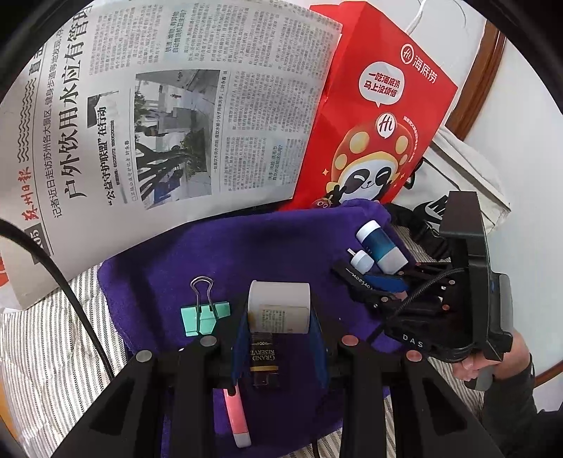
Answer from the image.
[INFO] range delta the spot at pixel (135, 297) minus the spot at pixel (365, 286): -78 millimeters
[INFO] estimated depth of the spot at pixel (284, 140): 178 millimeters
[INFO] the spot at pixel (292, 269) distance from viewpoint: 230 millimeters
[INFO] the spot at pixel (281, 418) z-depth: 136 millimeters
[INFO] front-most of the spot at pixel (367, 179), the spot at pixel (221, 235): The spot at pixel (221, 235)
